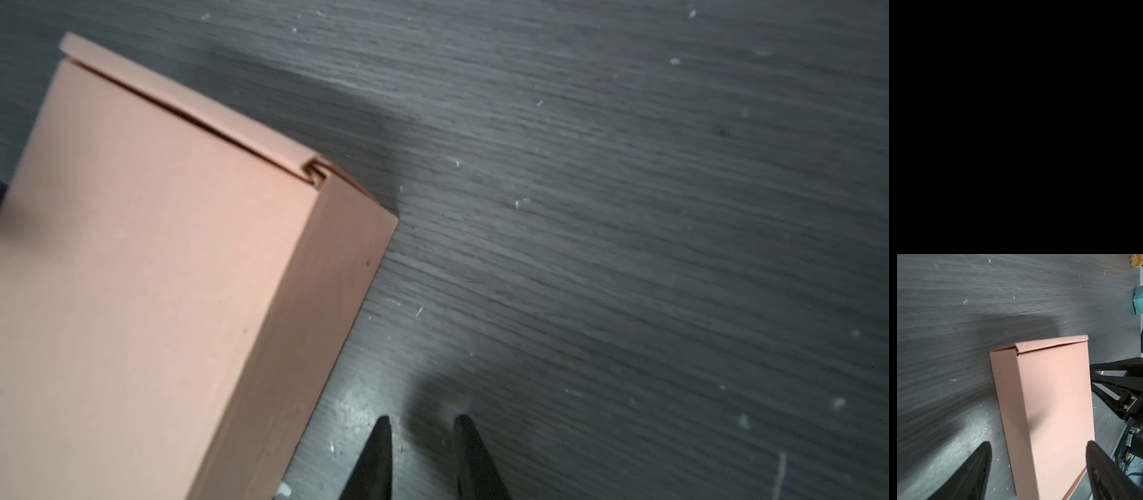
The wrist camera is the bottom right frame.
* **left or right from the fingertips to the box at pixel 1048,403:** Right
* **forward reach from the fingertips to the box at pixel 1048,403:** 3.2 centimetres
